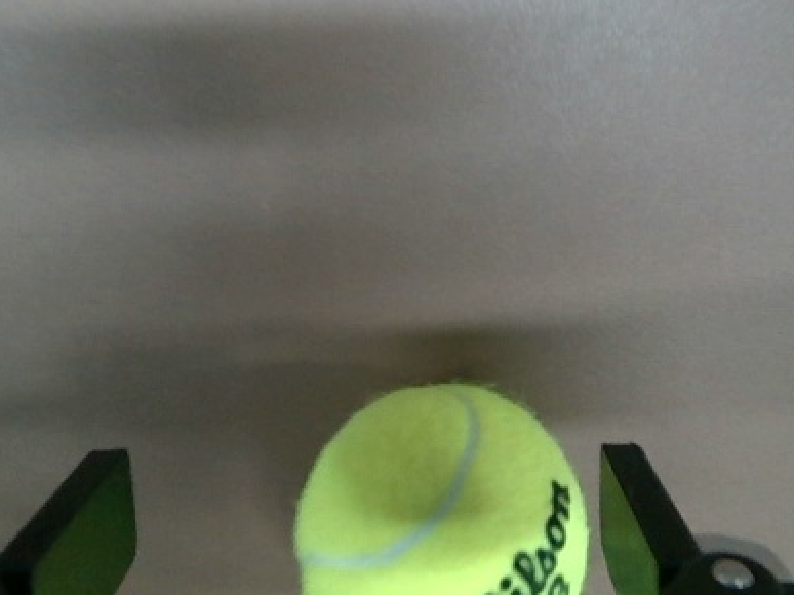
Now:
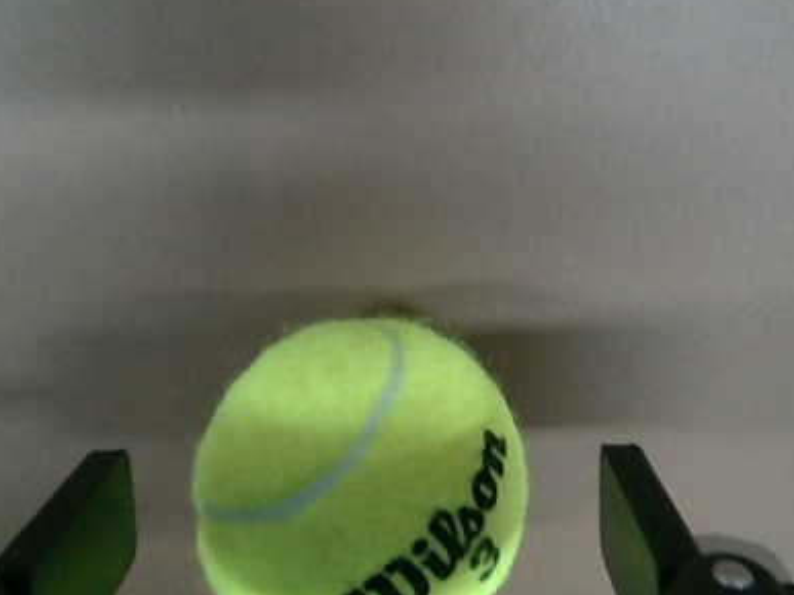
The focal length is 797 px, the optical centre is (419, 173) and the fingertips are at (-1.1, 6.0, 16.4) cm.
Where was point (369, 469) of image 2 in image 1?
[459, 520]
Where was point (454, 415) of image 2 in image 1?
[526, 468]
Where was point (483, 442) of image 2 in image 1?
[551, 491]
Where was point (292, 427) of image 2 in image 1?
[389, 484]
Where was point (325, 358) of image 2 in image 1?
[412, 421]
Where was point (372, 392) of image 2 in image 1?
[456, 451]
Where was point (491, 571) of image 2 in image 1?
out of view
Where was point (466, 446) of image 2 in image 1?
[538, 495]
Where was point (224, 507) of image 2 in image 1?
[332, 557]
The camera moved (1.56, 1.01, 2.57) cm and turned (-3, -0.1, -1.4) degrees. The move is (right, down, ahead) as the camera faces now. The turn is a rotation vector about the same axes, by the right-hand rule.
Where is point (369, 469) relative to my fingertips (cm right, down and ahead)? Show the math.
Same point in image 1: (459, 520)
Lens distortion: small
Without the rotation = (459, 520) rotated by (3, 0.1, 1.4) degrees = (452, 472)
Shift in x = 452 - 369 = 83 px
Pixels from centre = 452 - 419 = 33 px
Depth = (focal length * move right - pixels from centre * move ahead) / shift = (797 * 1.56 - 33 * 2.57) / 83 = (1243.32 - 84.81) / 83 = 1158.51 / 83 = 14.0 cm
Right of the camera = (x - centre x) * depth / focal length = (369 - 419) * 14.0 / 797 = -0.9 cm
Down from the camera = (y - centre y) * depth / focal length = (469 - 173) * 14.0 / 797 = 5.2 cm
Offset = (right, down, depth) - fingertips = (-0.9, 5.2, 14.0) - (-1.1, 6.0, 16.4) = (0.2, -0.8, -2.4) cm
Is that point where the fingertips would close? maybe
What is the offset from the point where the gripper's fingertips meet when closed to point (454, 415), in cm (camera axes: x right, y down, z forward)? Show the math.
Same point in image 1: (526, 468)
Lens distortion: small
Without the rotation = (526, 468) rotated by (3, 0.1, 1.4) degrees = (519, 424)
Shift in x = 519 - 454 = 65 px
Pixels from centre = 519 - 419 = 100 px
Depth = (focal length * move right - pixels from centre * move ahead) / shift = (797 * 1.56 - 100 * 2.57) / 65 = (1243.32 - 257) / 65 = 986.32 / 65 = 15.2 cm
Right of the camera = (x - centre x) * depth / focal length = (454 - 419) * 15.2 / 797 = 0.7 cm
Down from the camera = (y - centre y) * depth / focal length = (415 - 173) * 15.2 / 797 = 4.6 cm
Offset = (right, down, depth) - fingertips = (0.7, 4.6, 15.2) - (-1.1, 6.0, 16.4) = (1.8, -1.4, -1.2) cm
Is that point where the fingertips would close? maybe
